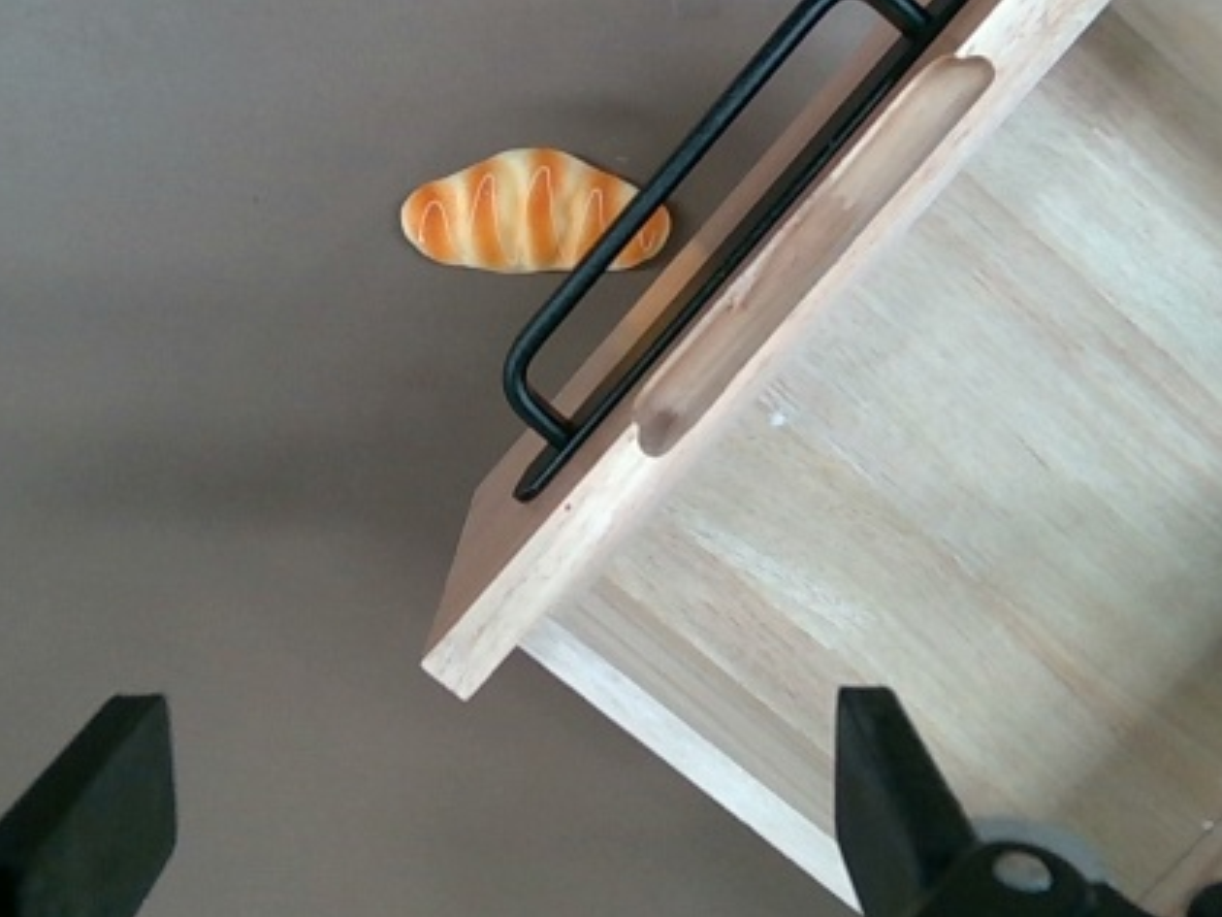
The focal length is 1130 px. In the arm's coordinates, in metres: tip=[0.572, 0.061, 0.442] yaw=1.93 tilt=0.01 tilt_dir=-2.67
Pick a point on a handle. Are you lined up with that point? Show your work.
Handle: at (562, 435)
Going straight down, the gripper lands at: (553, 266)
Error right in the image ≈ 0.007 m
Error up in the image ≈ -0.015 m
Image right, in the arm's axes = (cos(yaw), sin(yaw)) = (cos(1.93), sin(1.93)) = (-0.352, 0.936)
Image up, in the arm's axes = (-sin(yaw), cos(yaw)) = (-0.936, -0.352)
Move = error right × image right + error up × image up = 0.007 × (-0.352, 0.936) + (-0.015) × (-0.936, -0.352) = (0.012, 0.012) m
Target = tip + move = (0.572, 0.061) + (0.012, 0.012) = (0.584, 0.073) m
Length of the move = √(0.012² + 0.012²) = 0.017 m
Lined up (within 0.02 m)? 0.017 < 0.02, so yes
